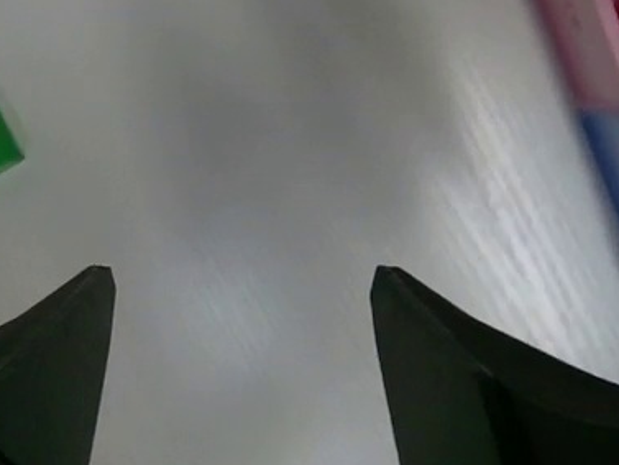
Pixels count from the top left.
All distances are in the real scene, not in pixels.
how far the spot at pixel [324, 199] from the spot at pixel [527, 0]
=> The direct distance between the spot at pixel [324, 199] and the spot at pixel [527, 0] works out to 11.9 centimeters.
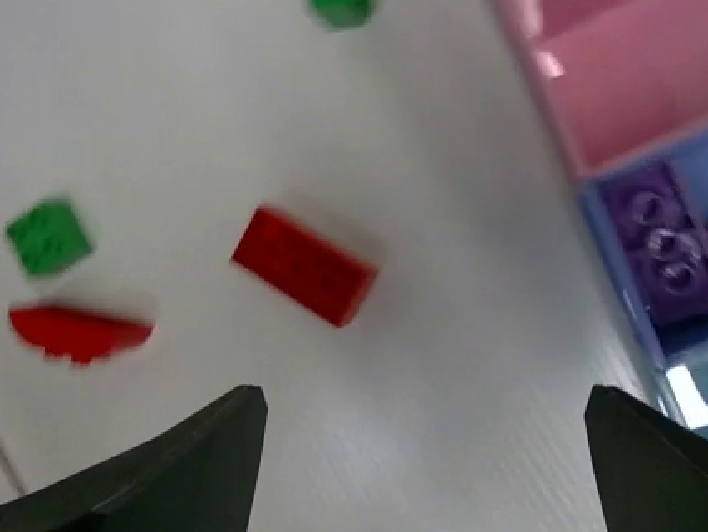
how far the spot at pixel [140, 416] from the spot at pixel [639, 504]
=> The direct distance between the spot at pixel [140, 416] and the spot at pixel [639, 504] works out to 31.5 centimeters.
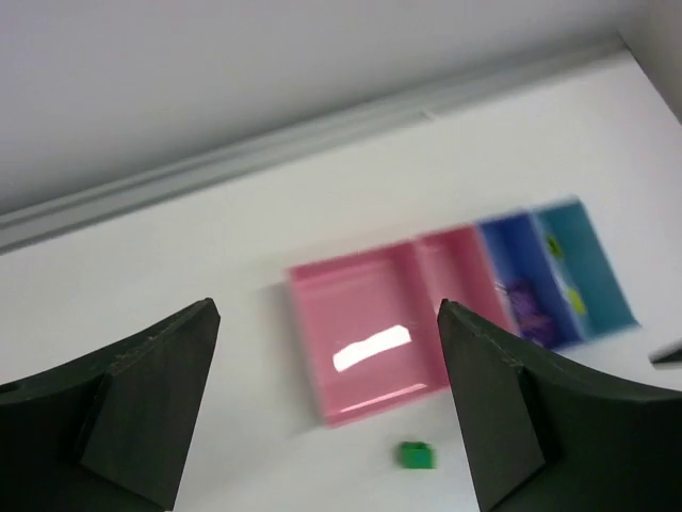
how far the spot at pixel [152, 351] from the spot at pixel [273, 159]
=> The direct distance between the spot at pixel [152, 351] and the spot at pixel [273, 159] works out to 48.8 centimeters.
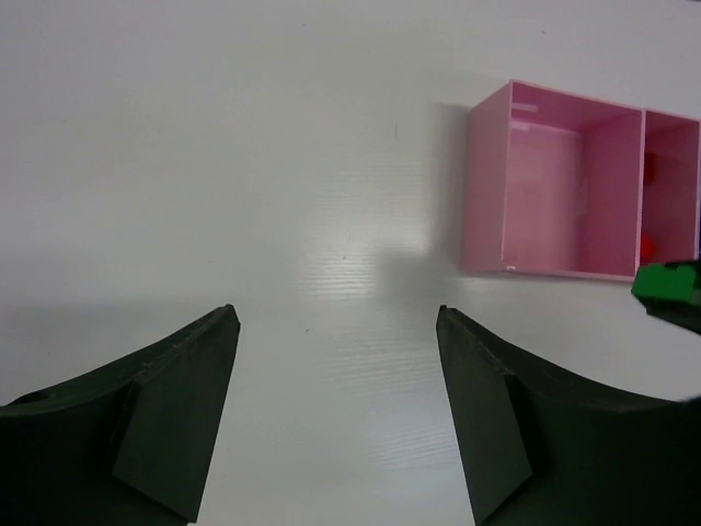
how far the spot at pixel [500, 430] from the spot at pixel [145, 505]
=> The direct distance between the spot at pixel [500, 430] and the spot at pixel [145, 505] works out to 7.4 centimeters.
